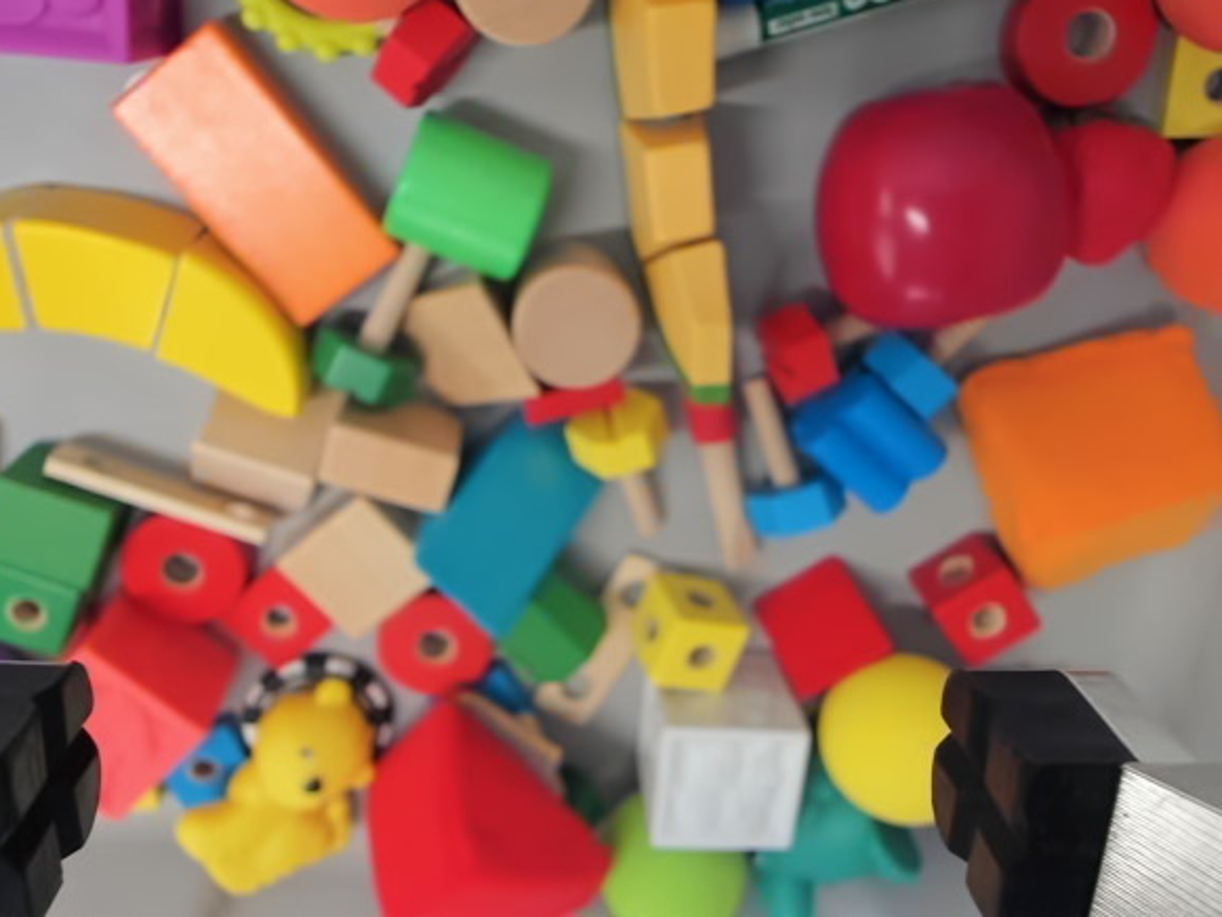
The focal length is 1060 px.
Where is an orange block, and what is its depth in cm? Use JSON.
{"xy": [1092, 434], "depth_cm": 38.3}
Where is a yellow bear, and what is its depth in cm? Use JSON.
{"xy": [284, 817], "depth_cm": 42.9}
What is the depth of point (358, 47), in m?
0.344
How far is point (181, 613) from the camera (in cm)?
41.3
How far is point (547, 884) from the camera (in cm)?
39.2
